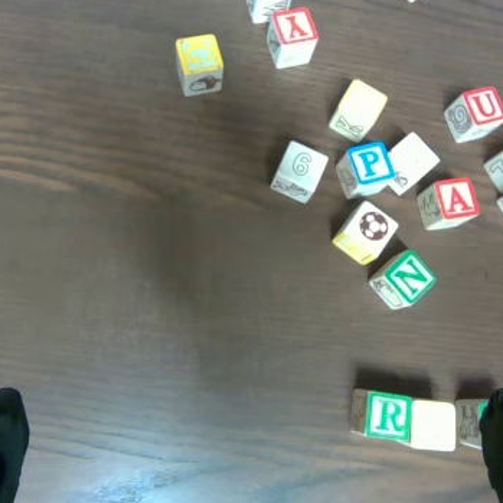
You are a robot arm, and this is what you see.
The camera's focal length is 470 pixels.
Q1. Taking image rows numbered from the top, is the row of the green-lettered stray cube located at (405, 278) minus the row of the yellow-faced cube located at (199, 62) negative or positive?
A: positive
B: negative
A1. A

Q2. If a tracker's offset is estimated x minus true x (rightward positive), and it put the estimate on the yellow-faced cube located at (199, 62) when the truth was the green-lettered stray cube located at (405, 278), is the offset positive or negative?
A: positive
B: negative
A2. B

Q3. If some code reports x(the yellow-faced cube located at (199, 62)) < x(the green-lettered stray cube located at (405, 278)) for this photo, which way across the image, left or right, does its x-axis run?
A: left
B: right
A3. B

